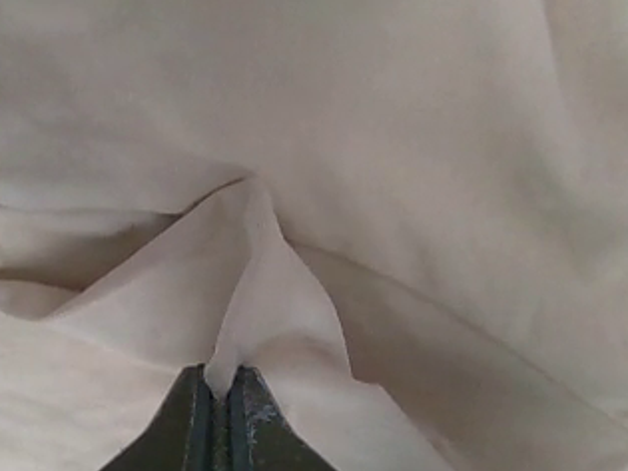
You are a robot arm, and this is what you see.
How far does the beige cloth @ x=188, y=62 lie from the point of view of this shot? 16.6 centimetres
Given 30 centimetres, is the surface at x=453, y=84 nearer the camera than that? Answer yes or no. yes
